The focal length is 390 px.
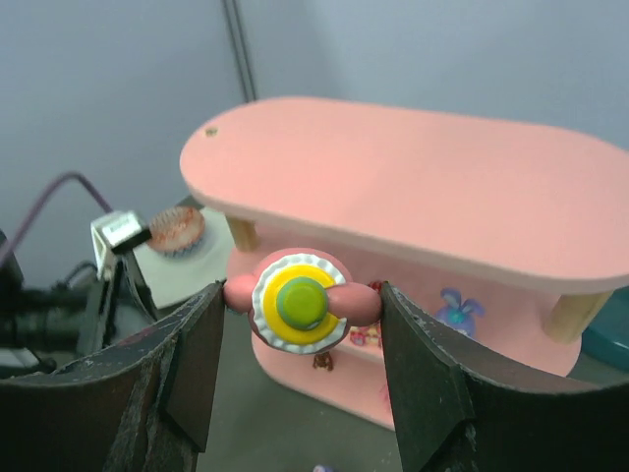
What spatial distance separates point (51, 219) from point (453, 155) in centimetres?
73.3

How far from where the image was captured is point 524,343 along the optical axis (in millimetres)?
372

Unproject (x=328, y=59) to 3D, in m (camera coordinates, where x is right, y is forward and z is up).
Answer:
(0.031, 0.819, 0.384)

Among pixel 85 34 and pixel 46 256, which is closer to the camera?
pixel 85 34

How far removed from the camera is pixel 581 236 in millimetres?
245

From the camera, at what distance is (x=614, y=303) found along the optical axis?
54.6 cm

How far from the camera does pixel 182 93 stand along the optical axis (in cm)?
85.0

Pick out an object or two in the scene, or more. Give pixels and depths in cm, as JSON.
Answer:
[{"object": "pink toy", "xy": [300, 303], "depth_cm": 12.1}]

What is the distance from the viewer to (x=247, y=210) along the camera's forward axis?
0.983 ft

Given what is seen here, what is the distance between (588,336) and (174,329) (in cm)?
61.2

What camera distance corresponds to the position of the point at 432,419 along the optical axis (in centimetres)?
8.1

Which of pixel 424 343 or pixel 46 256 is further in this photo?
pixel 46 256

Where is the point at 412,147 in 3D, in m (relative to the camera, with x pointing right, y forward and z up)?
(0.084, 0.331, 0.079)

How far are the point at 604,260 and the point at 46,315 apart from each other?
42.7cm

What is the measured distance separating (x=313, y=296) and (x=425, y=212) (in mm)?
175

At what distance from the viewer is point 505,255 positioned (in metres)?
0.241

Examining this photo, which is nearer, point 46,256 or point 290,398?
point 290,398

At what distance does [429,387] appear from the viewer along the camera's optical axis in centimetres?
8.4
